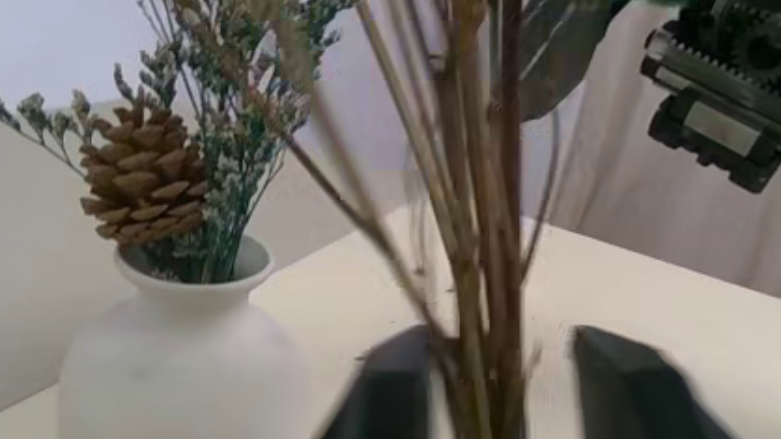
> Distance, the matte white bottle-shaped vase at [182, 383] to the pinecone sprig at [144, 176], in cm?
6.0 centimeters
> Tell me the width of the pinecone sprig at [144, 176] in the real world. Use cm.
Looks like 3.3 centimeters.
